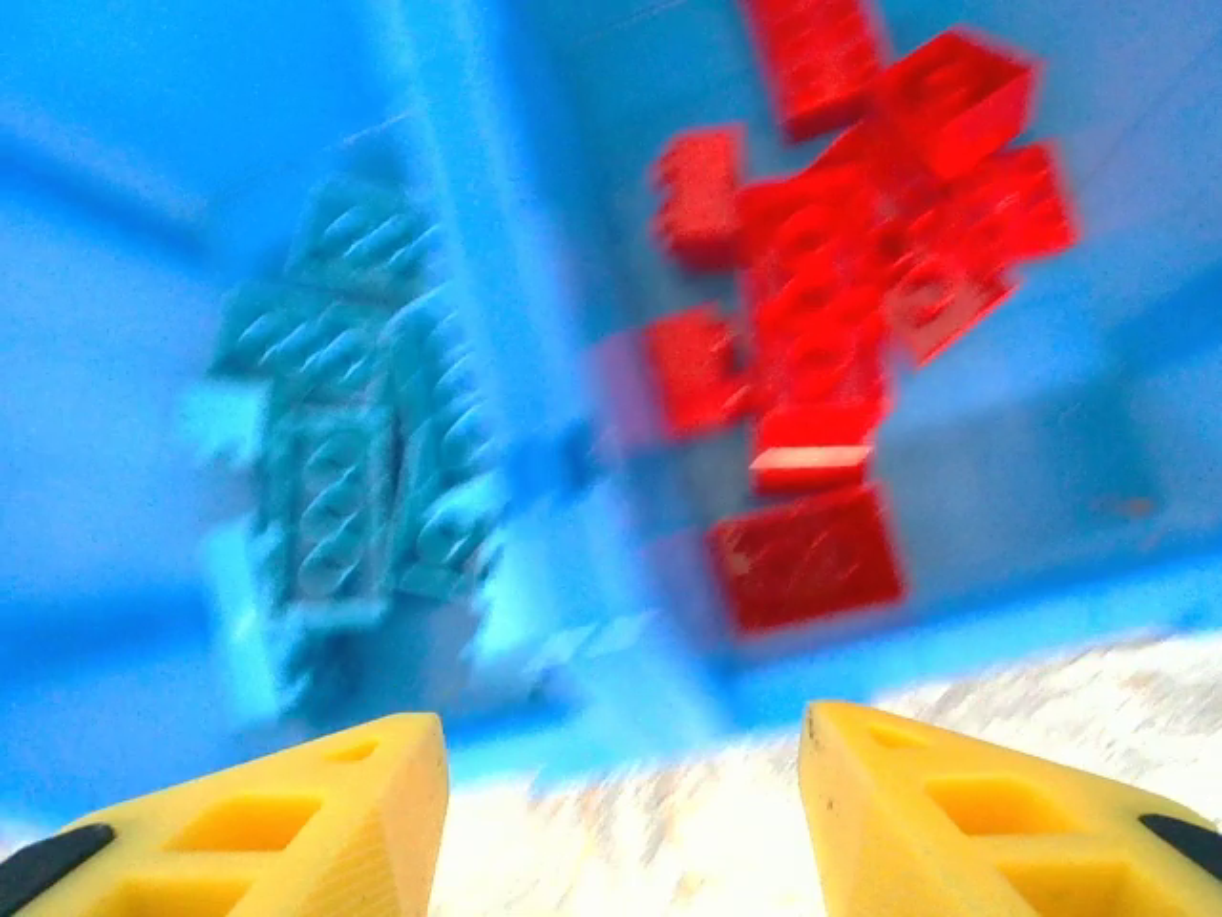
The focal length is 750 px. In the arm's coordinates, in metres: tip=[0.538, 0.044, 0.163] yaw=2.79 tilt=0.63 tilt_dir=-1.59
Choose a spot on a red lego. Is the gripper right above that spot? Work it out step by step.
Red lego: at (804, 562)
Going straight down, the gripper lands at: (686, 678)
Gap right in the picture ≈ 0.024 m
Gap up in the picture ≈ 0.023 m
Picture right, in the arm's axes = (cos(yaw), sin(yaw)) = (cos(2.79), sin(2.79)) = (-0.939, 0.344)
Picture up, in the arm's axes = (-sin(yaw), cos(yaw)) = (-0.344, -0.939)
Move = gap right · picture right + gap up · picture up = 0.024 · (-0.939, 0.344) + 0.023 · (-0.344, -0.939) = (-0.030, -0.013) m
Target = tip + move = (0.538, 0.044) + (-0.030, -0.013) = (0.508, 0.031) m
Distance to move = √((-0.030)² + (-0.013)²) = 0.033 m
Lined up (within 0.02 m)? 0.033 ≥ 0.02, so no
